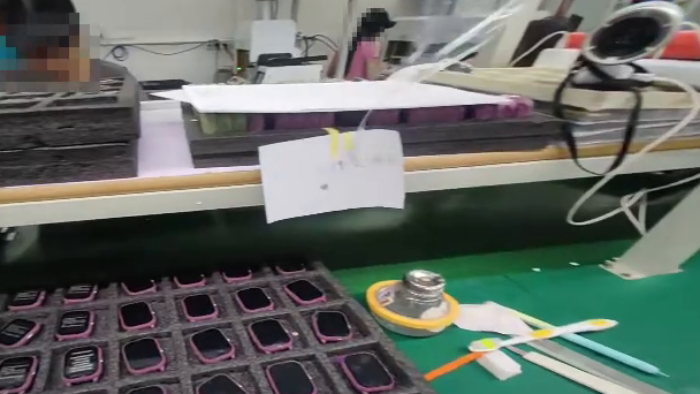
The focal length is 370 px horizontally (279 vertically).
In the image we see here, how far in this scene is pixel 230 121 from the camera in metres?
0.35

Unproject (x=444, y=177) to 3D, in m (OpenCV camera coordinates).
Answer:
(0.095, -0.026, 0.484)

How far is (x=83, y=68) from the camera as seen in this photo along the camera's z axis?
0.77 meters

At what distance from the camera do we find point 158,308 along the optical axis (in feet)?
1.24

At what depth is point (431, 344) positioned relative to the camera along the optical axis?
467mm

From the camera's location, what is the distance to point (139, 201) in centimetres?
28.4

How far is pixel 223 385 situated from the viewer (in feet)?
1.00

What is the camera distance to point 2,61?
68.2 centimetres

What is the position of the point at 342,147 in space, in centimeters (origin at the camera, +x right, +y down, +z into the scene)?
(-1.0, -6.0, 37.5)

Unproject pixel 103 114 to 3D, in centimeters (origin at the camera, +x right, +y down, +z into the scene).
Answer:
(-18.7, -9.1, 25.7)

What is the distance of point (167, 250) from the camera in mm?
630

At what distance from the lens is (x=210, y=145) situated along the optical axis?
330 mm

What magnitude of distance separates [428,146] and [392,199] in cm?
9.2
